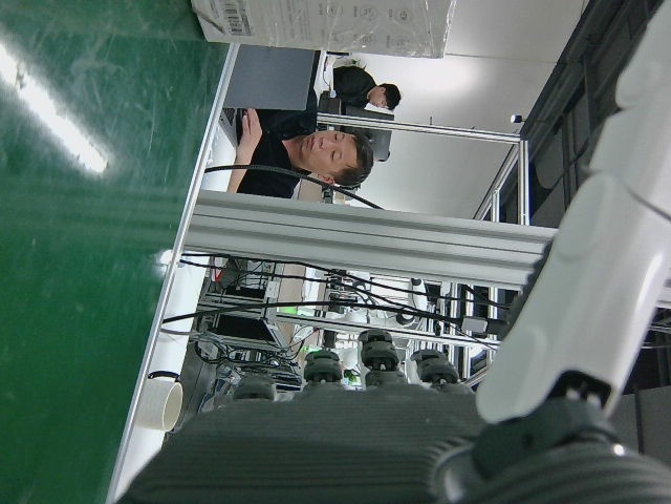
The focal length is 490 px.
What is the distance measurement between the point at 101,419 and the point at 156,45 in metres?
0.199

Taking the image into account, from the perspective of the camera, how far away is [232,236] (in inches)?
21.83

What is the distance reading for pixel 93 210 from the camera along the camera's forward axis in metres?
0.218

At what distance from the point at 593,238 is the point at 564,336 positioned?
0.050 ft

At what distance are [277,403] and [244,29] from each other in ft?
0.882

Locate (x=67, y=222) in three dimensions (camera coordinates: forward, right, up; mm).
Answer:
(200, -111, 14)

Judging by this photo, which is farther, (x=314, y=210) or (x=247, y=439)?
(x=314, y=210)

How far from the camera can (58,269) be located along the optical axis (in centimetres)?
19.8

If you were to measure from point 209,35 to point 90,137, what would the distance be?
0.458 ft

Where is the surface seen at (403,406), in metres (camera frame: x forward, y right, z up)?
(0.093, 0.013, -0.029)

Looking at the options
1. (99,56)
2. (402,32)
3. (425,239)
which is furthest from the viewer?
(425,239)

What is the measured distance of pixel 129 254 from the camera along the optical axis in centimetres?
26.0

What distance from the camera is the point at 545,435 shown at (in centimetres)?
6.8

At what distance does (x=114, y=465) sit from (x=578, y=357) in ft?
0.951

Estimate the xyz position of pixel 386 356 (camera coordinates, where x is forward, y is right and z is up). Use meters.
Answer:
(0.209, 0.021, -0.043)

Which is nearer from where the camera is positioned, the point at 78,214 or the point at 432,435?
the point at 432,435

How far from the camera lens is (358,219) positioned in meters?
0.548

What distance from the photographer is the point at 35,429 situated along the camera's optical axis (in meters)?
0.199

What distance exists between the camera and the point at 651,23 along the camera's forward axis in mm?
80

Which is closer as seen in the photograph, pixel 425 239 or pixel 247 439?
pixel 247 439

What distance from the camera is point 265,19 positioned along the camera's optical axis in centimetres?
28.8

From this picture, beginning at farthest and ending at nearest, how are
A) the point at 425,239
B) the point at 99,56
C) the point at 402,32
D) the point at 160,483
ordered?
1. the point at 425,239
2. the point at 402,32
3. the point at 99,56
4. the point at 160,483

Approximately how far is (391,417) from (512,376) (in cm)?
2.5
